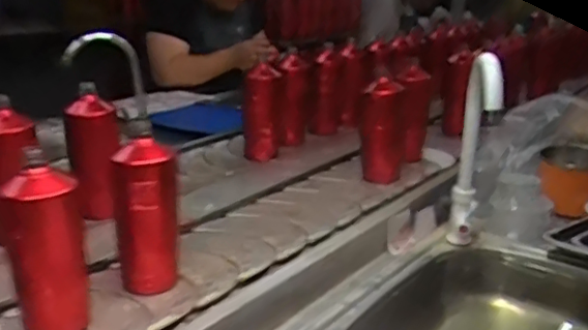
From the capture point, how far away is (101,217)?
37.76 inches

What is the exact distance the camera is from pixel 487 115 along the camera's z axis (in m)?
0.78

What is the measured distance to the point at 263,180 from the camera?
116.1cm

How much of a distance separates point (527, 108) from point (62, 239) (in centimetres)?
87.7

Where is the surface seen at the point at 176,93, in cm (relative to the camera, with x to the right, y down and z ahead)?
(-31.9, -19.4, 170.8)

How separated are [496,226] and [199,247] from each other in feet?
1.56

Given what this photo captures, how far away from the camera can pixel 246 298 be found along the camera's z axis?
79.7 centimetres

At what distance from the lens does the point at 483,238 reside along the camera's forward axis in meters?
0.96

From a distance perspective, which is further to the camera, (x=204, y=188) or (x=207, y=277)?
(x=204, y=188)

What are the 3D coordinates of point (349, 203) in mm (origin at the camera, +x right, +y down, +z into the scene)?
(91, 63, 1029)

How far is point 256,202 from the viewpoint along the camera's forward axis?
1051 mm

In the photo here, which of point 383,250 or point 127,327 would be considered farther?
point 383,250

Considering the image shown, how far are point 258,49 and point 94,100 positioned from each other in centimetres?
82.4

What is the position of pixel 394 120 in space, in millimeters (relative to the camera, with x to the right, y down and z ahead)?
(175, -77, 1085)

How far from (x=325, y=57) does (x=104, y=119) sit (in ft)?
1.79

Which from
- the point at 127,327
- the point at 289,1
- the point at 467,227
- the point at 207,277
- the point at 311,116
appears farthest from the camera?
the point at 289,1

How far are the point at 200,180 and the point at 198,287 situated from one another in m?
0.37

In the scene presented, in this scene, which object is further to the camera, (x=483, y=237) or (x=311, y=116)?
(x=311, y=116)

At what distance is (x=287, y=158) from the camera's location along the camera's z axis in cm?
124.1

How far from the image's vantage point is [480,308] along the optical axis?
0.86 m

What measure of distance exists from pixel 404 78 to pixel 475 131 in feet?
1.26

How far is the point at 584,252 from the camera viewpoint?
2.923 ft

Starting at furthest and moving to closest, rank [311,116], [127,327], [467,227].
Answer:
1. [311,116]
2. [467,227]
3. [127,327]
